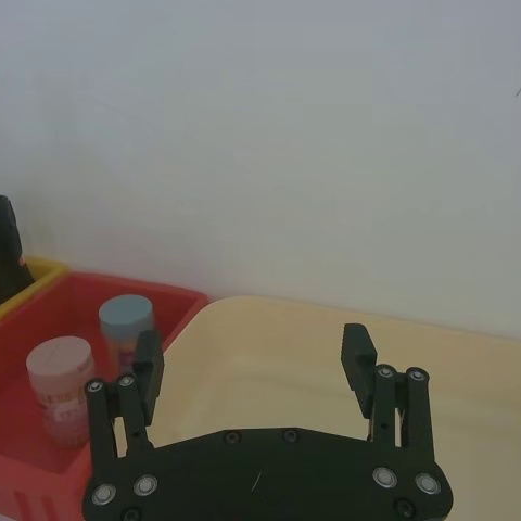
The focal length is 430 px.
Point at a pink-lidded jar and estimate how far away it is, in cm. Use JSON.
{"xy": [61, 364], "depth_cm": 32.7}
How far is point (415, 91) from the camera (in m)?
0.32
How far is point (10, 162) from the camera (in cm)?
47.7
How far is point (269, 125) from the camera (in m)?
0.37
